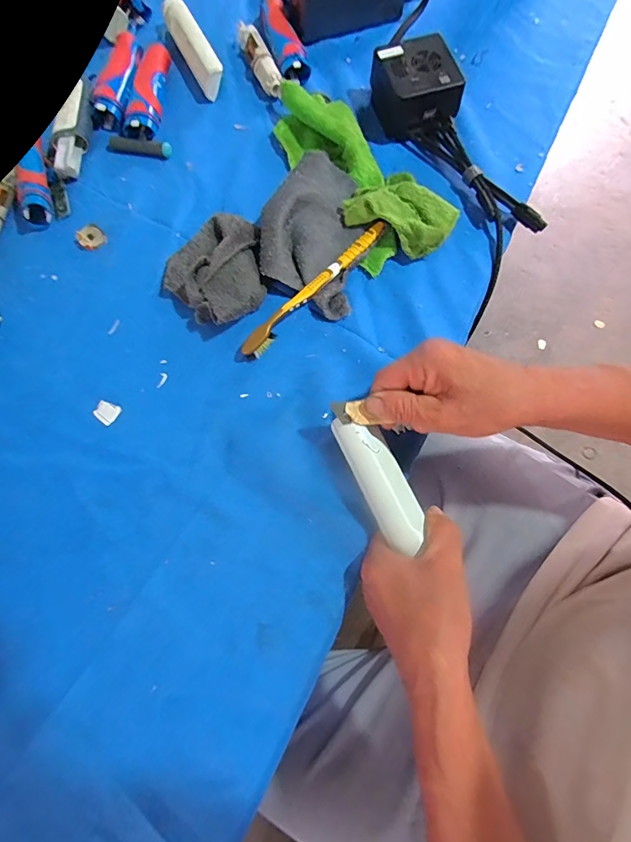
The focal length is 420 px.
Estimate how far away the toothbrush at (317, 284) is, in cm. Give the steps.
Edge pixels: (243, 356), (382, 221)
True size across the line of sight ≈ 18.2 cm
Apparent size = sqrt((382 - 243)^2 + (356 - 221)^2) = 194 px
Depth = focal length * true size / apparent size = 420 * 18.2 / 194 = 39.4 cm
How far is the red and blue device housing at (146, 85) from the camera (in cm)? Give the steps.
Edge pixels: (156, 42), (139, 138)
True size across the line of sight ≈ 10.8 cm
Apparent size = sqrt((156 - 139)^2 + (138 - 42)^2) = 97 px
Depth = focal length * true size / apparent size = 420 * 10.8 / 97 = 46.8 cm
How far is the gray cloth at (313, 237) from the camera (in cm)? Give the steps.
Edge pixels: (324, 152), (325, 320)
True size across the line of sight ≈ 16.1 cm
Apparent size = sqrt((325 - 324)^2 + (320 - 152)^2) = 168 px
Depth = focal length * true size / apparent size = 420 * 16.1 / 168 = 40.3 cm
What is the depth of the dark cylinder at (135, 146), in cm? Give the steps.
Edge pixels: (107, 144), (172, 152)
True size across the line of sight ≈ 7.0 cm
Apparent size = sqrt((172 - 107)^2 + (152 - 144)^2) = 65 px
Depth = focal length * true size / apparent size = 420 * 7.0 / 65 = 45.2 cm
